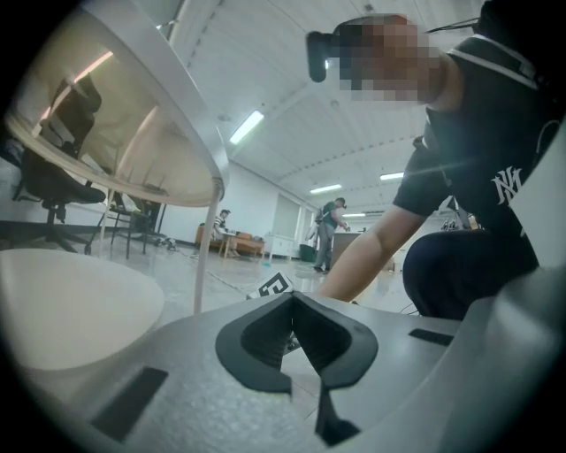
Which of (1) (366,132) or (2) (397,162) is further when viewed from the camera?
(2) (397,162)

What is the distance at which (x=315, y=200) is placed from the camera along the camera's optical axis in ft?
20.087

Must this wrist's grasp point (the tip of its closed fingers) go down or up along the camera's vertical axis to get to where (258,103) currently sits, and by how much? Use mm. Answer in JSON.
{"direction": "up", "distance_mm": 2455}

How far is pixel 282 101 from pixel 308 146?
1.328 metres

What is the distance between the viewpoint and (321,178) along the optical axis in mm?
4439

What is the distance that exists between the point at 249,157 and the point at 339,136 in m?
2.735

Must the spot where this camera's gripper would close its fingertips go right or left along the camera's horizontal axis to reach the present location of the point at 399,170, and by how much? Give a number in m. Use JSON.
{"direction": "right", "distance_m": 3.141}

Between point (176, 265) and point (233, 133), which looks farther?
point (233, 133)

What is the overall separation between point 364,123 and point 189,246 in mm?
4875

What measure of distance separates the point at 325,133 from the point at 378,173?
2.171 meters

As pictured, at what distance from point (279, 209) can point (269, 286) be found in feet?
16.818

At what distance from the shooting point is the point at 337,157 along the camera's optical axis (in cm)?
326.5

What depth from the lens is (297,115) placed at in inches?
88.97

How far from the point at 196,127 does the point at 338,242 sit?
88.73 inches

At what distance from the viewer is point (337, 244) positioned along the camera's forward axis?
2.116 m

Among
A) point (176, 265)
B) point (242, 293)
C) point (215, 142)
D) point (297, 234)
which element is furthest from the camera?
point (297, 234)

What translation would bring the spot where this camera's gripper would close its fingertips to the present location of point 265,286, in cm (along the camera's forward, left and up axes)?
(11.0, 4.8, -5.4)

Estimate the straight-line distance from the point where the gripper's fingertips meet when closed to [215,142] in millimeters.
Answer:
158

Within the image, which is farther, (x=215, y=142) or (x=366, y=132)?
(x=366, y=132)

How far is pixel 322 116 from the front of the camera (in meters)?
2.170

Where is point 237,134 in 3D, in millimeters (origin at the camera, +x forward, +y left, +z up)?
(2464, 1109, 1980)

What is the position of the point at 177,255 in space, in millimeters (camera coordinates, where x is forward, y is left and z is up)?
(1546, 1575, -427)

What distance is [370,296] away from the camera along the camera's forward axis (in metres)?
1.134

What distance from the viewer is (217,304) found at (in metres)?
0.590

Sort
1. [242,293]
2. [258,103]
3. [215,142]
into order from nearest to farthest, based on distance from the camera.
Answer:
[215,142] < [242,293] < [258,103]

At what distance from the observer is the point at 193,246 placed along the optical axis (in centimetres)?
307.0

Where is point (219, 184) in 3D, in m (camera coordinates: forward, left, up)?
(0.172, 0.097, 0.058)
